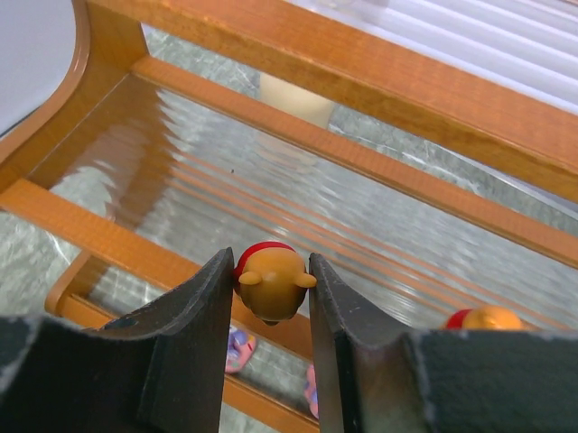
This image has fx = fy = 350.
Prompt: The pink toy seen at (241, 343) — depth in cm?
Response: 30.1

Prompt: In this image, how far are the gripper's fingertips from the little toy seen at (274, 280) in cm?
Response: 3.0

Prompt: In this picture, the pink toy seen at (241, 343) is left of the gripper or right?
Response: left

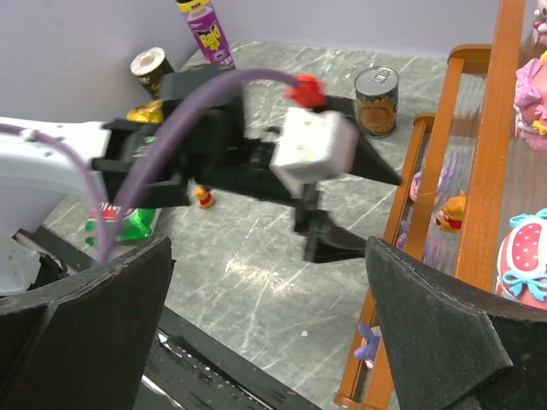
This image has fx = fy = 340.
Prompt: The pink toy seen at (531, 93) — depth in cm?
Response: 20.0

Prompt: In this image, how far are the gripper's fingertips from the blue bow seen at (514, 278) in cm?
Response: 11.5

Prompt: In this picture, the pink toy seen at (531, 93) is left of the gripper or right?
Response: right

